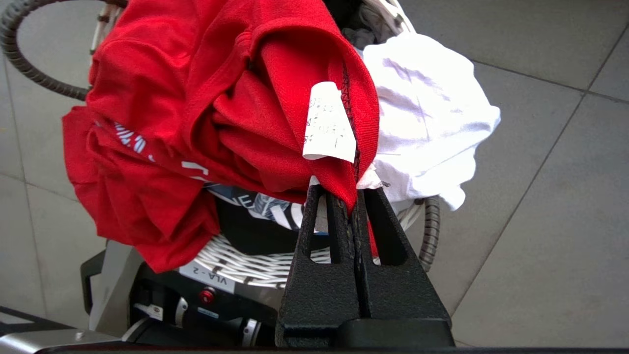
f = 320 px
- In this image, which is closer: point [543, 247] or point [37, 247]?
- point [543, 247]
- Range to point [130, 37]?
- about 253 millimetres
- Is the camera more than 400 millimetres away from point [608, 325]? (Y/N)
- Y
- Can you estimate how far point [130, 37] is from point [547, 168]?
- about 656 millimetres
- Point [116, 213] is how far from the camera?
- about 344 millimetres
